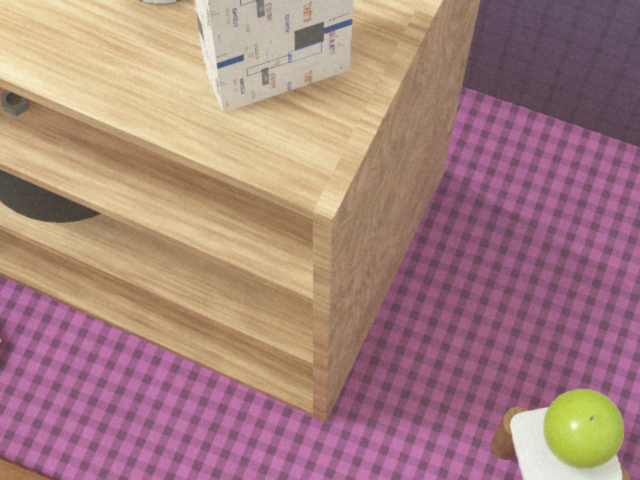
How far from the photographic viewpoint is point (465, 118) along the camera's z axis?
1.40 m

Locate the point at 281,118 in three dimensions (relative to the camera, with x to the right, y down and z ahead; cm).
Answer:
(-2.5, -8.0, 83.3)

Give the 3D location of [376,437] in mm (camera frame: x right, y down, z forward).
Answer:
(56, 195, 1256)

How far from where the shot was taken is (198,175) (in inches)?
39.17

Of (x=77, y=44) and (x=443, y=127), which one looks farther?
(x=443, y=127)

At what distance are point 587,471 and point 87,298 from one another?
1.717 ft

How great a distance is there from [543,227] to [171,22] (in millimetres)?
606

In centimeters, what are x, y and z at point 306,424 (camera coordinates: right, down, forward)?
(-1.3, 18.3, 126.1)

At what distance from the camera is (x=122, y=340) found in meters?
1.29

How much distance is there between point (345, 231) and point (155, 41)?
0.18 meters

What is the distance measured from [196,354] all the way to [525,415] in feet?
1.09

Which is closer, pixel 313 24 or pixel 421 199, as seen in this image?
pixel 313 24

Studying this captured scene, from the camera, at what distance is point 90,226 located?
3.783 ft

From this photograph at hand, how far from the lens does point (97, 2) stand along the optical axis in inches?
34.13

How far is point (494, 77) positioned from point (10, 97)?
37.43 inches

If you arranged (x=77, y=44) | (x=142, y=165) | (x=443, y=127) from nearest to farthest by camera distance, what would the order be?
1. (x=77, y=44)
2. (x=142, y=165)
3. (x=443, y=127)

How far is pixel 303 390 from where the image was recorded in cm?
126.0

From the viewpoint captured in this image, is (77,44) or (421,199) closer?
(77,44)

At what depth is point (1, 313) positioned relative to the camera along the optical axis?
4.282 ft

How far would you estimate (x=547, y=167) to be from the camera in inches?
54.07

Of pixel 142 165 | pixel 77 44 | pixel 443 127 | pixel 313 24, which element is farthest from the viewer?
pixel 443 127

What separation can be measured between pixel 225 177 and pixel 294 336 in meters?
0.32

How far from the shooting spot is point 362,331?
1.24m
